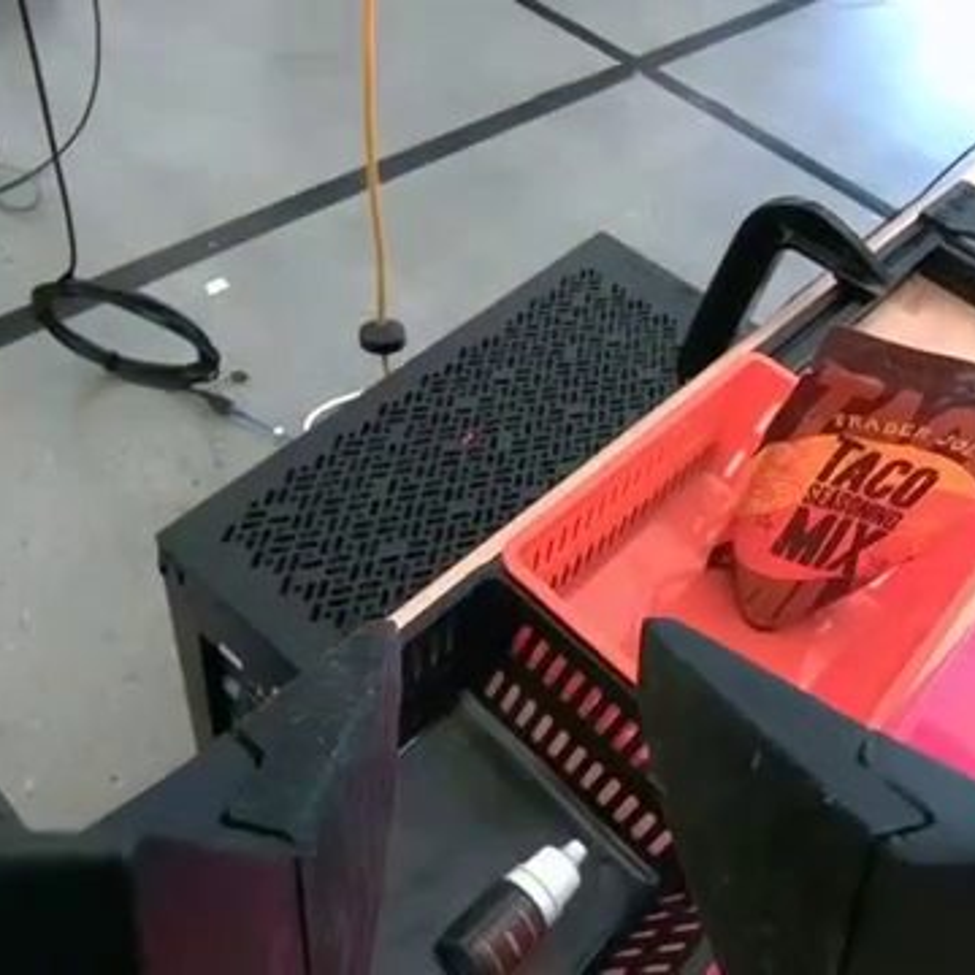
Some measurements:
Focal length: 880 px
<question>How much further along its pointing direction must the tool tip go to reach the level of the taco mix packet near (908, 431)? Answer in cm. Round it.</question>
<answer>16</answer>
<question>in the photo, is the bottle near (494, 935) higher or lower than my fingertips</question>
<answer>lower</answer>
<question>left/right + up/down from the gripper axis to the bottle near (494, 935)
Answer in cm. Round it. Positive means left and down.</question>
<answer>-1, 13</answer>
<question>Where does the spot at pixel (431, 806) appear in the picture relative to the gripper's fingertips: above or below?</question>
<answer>below</answer>
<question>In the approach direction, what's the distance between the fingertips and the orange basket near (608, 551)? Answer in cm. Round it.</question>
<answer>21</answer>
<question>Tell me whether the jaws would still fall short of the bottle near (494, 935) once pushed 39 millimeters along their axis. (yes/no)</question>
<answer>yes</answer>
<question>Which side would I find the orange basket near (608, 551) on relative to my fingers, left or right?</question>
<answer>right</answer>
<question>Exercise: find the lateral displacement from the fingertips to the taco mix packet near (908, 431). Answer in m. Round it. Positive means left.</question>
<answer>-0.13</answer>
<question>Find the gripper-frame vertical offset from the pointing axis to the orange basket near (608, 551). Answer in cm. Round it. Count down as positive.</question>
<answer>8</answer>
